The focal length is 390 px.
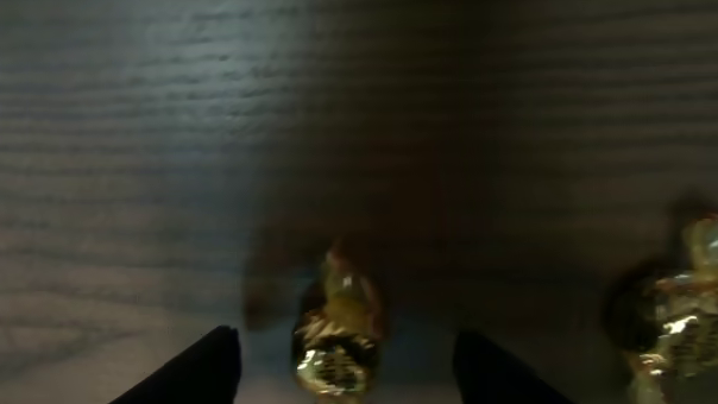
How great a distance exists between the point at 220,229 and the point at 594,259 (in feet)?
0.302

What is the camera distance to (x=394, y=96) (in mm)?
84

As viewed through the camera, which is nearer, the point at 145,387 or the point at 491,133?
the point at 145,387

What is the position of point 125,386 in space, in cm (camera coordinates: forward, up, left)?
(11.1, -5.4, 6.8)

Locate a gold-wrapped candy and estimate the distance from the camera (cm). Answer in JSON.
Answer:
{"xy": [335, 338], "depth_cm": 9.3}

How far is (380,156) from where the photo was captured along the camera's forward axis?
8.8cm

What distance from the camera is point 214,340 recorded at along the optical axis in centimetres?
8.3

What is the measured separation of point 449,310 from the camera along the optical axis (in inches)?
3.97

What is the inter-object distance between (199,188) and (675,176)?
0.110m

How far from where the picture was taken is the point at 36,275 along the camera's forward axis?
9.9cm

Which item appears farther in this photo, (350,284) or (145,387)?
(350,284)

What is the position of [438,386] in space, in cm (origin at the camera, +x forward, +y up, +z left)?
(10.9, -5.2, -2.2)

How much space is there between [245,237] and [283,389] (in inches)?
1.88

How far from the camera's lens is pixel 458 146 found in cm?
8.8

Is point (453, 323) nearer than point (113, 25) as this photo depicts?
No

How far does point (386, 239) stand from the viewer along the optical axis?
0.311 feet

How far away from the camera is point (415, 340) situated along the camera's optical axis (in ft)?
0.341

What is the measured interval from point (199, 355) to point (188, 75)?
5.8 cm
